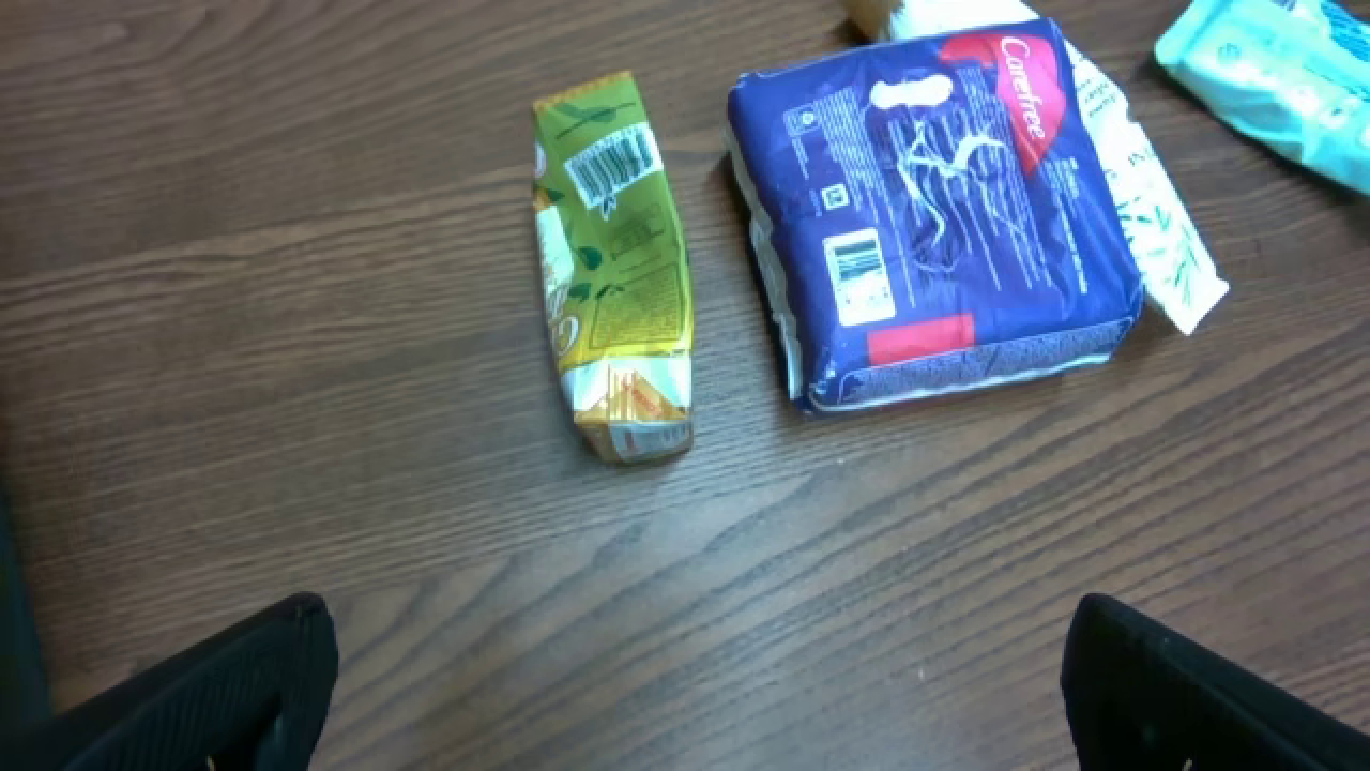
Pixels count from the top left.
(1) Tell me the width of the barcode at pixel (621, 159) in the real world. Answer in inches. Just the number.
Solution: 0.7
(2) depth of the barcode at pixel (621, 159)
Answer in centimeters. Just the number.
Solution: 24.3
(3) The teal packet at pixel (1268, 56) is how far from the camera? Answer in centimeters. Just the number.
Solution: 32.0
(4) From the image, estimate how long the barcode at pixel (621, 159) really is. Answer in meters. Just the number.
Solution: 0.033
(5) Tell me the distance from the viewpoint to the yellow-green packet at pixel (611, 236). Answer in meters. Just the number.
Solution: 0.250
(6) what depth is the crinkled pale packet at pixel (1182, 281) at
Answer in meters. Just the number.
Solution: 0.267
